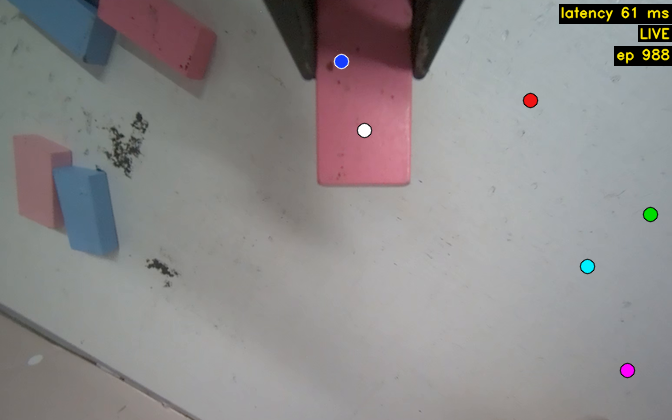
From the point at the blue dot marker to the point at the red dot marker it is 13.1 centimeters.
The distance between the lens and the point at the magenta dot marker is 18.4 centimeters.
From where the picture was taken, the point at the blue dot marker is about 8.8 centimeters away.
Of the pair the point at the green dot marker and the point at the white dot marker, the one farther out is the point at the green dot marker.
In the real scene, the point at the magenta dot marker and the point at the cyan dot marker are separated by 8.7 centimeters, point to point.
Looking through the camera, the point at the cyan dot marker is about 17.4 centimeters away.
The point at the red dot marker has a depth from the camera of 16.0 centimeters.
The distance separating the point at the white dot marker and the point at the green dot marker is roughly 19.4 centimeters.
